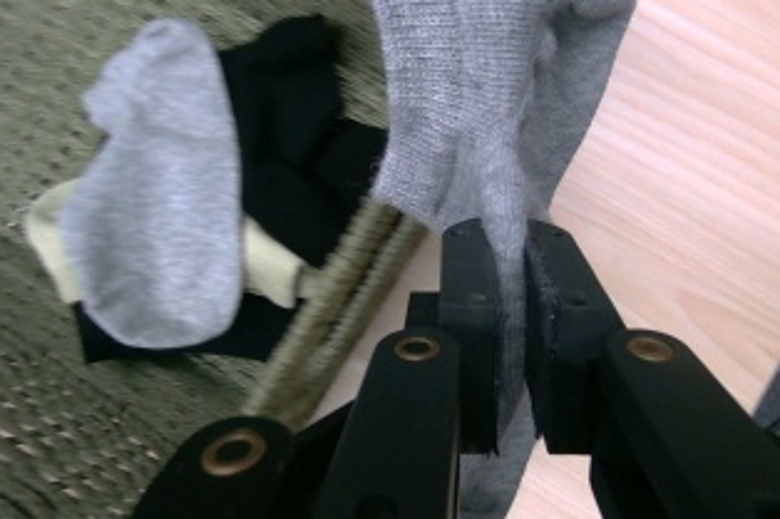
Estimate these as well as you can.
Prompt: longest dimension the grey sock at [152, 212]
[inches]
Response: 5.7 inches

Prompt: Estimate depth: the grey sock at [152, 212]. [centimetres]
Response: 23.6 centimetres

